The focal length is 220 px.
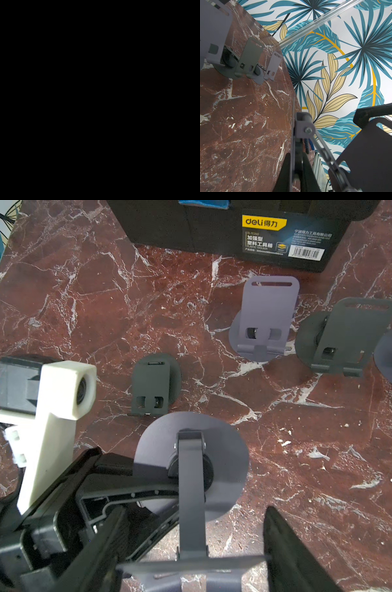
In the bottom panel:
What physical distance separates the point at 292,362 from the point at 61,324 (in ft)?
1.319

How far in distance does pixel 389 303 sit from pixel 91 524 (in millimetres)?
313

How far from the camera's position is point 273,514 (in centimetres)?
9.2

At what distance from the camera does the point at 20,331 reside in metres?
0.417

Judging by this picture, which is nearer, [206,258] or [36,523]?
[36,523]

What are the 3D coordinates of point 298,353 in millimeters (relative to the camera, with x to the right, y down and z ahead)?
(145, -56, 314)

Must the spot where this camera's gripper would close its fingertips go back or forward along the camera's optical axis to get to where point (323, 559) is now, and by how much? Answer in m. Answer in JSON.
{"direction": "back", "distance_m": 0.028}

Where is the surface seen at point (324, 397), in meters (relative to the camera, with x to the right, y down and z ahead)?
(0.172, 0.001, 0.299)

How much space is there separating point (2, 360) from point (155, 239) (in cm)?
33.5

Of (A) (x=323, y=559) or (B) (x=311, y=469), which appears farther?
(B) (x=311, y=469)

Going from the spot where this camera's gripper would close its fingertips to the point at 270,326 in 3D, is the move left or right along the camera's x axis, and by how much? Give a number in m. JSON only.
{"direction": "right", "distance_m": 0.090}

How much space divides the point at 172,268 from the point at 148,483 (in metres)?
0.347

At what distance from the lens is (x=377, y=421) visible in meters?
0.282

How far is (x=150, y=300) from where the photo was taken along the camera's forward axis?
0.374m

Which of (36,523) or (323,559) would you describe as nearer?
(323,559)

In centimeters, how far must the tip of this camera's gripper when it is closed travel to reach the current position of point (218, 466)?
6.7

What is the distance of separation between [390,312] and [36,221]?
644 millimetres

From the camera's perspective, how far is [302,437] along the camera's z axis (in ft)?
0.968

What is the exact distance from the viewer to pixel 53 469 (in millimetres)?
150

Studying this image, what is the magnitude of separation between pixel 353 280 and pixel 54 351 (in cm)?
49.3

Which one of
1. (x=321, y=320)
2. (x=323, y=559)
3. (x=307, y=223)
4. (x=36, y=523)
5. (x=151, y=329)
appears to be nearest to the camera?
(x=323, y=559)

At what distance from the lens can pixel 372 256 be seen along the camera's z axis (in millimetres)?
317

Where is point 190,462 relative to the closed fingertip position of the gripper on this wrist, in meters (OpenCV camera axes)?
(-0.002, -0.012, 0.040)

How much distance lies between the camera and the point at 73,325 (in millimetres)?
395

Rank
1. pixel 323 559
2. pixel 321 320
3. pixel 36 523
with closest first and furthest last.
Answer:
pixel 323 559
pixel 36 523
pixel 321 320

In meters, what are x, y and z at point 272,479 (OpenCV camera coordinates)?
(0.100, 0.103, 0.293)

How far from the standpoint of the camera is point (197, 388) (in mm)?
333
